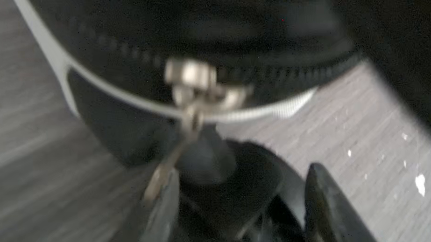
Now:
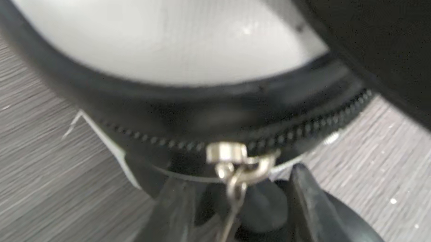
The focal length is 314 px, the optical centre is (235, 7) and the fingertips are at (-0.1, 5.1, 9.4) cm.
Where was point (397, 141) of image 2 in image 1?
[360, 105]
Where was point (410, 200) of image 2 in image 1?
[363, 155]
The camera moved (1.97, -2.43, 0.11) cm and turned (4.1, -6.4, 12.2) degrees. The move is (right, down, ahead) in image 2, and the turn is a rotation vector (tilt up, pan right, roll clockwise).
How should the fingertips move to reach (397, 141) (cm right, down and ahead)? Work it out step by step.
Same point in image 1: (360, 105)
Lens distortion: small
Corrected for the turn = (360, 105) rotated by (-4.1, 6.4, -12.2) degrees = (428, 101)
Shift in y = 101 − 141 = -40 px
Pixels from centre = 101 − 7 = 94 px
Depth = (focal length × move down − pixels from centre × move ahead) / shift = (314 × (-2.43) − 94 × 0.11) / (-40) = (-763.02 − 10.34) / (-40) = -773.36 / (-40) = 19.3 cm
Right of the camera ≈ 10.0 cm
Down from the camera ≈ 7.8 cm
From the fingertips = (right, down, depth) − fingertips = (10.0, 7.8, 19.3) − (-0.1, 5.1, 9.4) = (10.1, 2.7, 9.9) cm
If I closed now, would that point be between the fingertips? no
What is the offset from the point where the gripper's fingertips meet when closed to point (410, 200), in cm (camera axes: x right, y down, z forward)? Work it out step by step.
Same point in image 1: (363, 155)
Lens distortion: small
Corrected for the turn = (363, 155) rotated by (-4.1, 6.4, -12.2) degrees = (446, 156)
Shift in y = 156 − 200 = -44 px
Pixels from centre = 156 − 7 = 149 px
Depth = (focal length × move down − pixels from centre × move ahead) / shift = (314 × (-2.43) − 149 × 0.11) / (-44) = (-763.02 − 16.39) / (-44) = -779.41 / (-44) = 17.7 cm
Right of the camera ≈ 9.9 cm
Down from the camera ≈ 10.3 cm
From the fingertips = (right, down, depth) − fingertips = (9.9, 10.3, 17.7) − (-0.1, 5.1, 9.4) = (10.0, 5.2, 8.3) cm
If I closed now, would that point be between the fingertips? no
